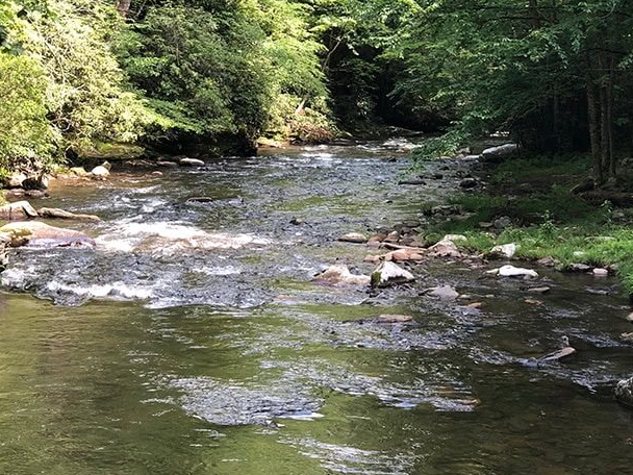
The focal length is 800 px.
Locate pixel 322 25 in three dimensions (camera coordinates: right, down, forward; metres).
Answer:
(0.26, -10.30, 38.48)

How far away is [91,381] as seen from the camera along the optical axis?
7256mm

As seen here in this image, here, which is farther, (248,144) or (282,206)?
(248,144)

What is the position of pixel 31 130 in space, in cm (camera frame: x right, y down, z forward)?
(-687, -257, 1872)

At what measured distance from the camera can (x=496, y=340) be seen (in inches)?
352

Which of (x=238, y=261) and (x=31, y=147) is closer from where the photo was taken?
(x=238, y=261)

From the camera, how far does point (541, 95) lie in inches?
655

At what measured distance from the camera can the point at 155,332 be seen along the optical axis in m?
8.89

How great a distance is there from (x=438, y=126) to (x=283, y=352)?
34650 millimetres

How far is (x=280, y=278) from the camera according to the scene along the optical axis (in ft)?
38.4

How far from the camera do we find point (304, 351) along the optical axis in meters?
8.32

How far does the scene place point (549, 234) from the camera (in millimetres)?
14086

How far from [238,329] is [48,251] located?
17.2 ft

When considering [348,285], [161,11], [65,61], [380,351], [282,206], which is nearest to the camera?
[380,351]

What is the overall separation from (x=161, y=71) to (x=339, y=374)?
68.2 feet

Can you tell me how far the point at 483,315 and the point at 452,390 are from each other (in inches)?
108

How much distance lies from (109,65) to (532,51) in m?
13.6

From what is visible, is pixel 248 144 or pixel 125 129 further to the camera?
pixel 248 144

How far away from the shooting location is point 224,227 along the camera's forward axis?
1558 cm

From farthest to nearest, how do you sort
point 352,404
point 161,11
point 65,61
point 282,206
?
1. point 161,11
2. point 65,61
3. point 282,206
4. point 352,404

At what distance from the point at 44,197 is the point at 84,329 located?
33.2ft

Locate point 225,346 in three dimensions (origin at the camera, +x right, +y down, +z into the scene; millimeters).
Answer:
(-972, 1153, 8435)

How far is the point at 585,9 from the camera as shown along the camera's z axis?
45.2 ft
